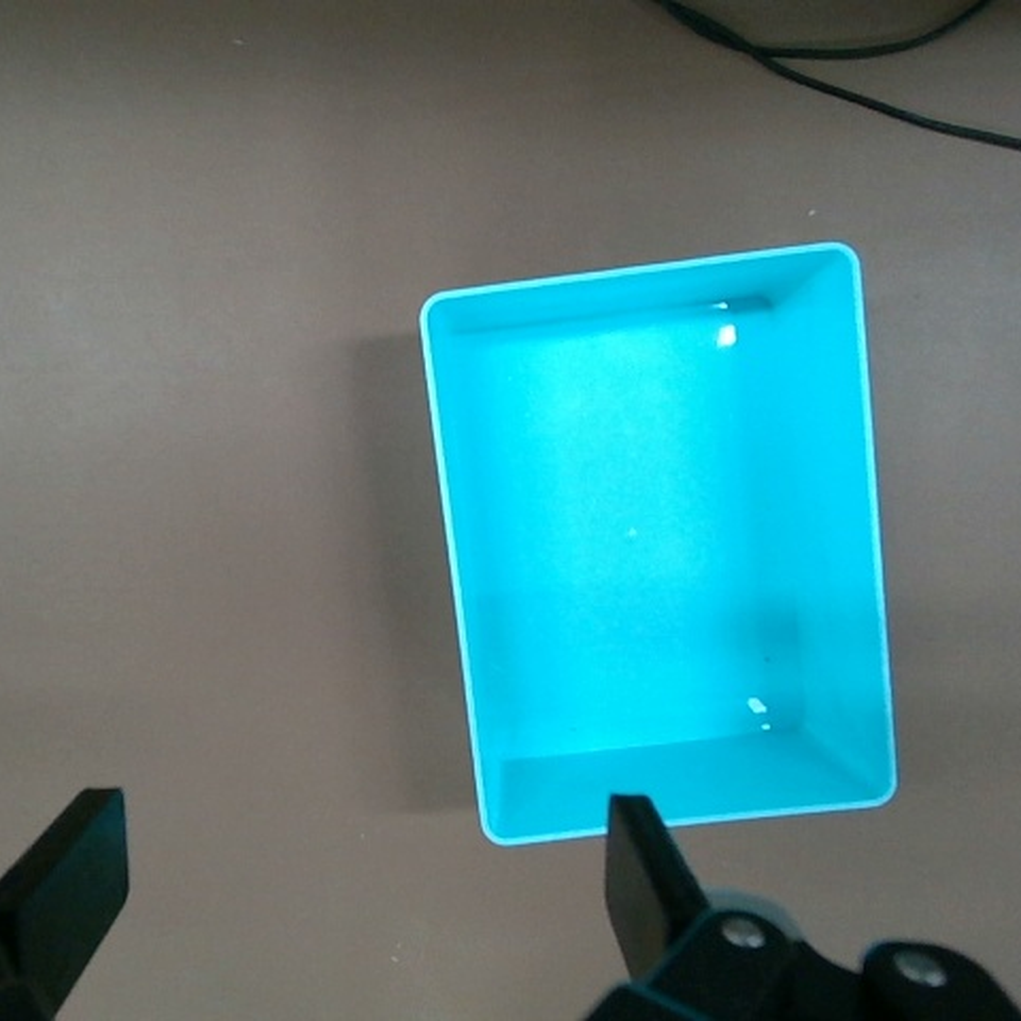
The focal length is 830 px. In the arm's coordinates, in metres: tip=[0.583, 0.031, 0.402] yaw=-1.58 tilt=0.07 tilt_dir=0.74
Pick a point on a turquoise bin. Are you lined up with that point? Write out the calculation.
Turquoise bin: pixel (462, 571)
Where the gripper would land: (436, 563)
Error right in the image ≈ 0.018 m
Error up in the image ≈ 0.004 m
Image right, in the arm's axes = (cos(yaw), sin(yaw)) = (cos(-1.58), sin(-1.58)) = (-0.009, -1.000)
Image up, in the arm's axes = (-sin(yaw), cos(yaw)) = (1.000, -0.009)
Move = error right × image right + error up × image up = 0.018 × (-0.009, -1.000) + 0.004 × (1.000, -0.009) = (0.004, -0.018) m
Goal = tip + move = (0.583, 0.031) + (0.004, -0.018) = (0.587, 0.013) m
Length of the move = √(0.004² + (-0.018)²) = 0.018 m
Lined up (within 0.02 m)? 0.018 < 0.02, so yes
